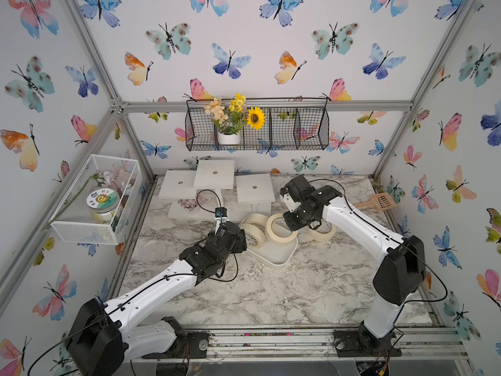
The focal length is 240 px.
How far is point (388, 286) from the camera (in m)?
0.487
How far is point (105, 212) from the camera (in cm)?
66.1
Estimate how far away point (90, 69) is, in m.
0.815
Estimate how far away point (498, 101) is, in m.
0.634
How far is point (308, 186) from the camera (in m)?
0.681
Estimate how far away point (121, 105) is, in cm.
93.7
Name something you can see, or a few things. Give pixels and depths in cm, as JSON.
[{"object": "pink artificial flower", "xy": [189, 203], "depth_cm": 98.8}, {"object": "aluminium front rail", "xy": [433, 343], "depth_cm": 76.6}, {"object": "green lid jar", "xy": [102, 203], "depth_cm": 65.6}, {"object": "artificial flower pot", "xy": [229, 126], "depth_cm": 94.4}]
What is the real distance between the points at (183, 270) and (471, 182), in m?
0.877
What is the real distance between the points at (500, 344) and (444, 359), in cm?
16.1
